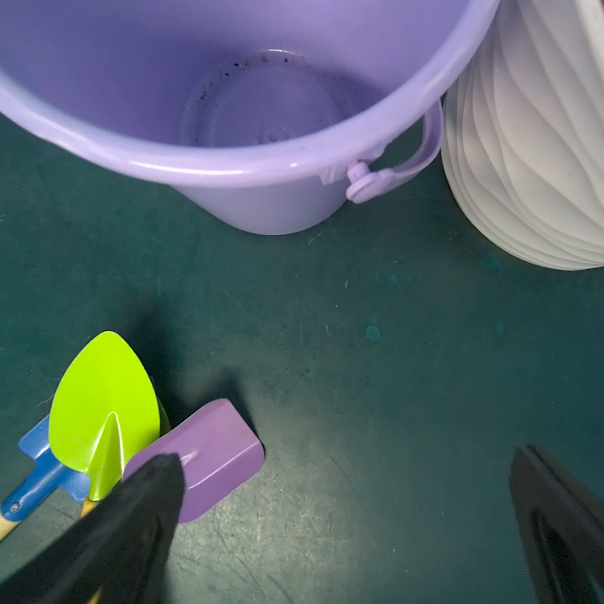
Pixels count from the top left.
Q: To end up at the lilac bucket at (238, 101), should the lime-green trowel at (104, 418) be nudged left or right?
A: right
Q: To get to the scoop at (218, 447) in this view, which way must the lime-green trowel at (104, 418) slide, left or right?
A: right
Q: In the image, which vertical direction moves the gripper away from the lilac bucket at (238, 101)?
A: down
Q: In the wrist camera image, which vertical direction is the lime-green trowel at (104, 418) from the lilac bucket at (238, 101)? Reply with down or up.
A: down
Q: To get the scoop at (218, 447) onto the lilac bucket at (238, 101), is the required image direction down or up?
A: up
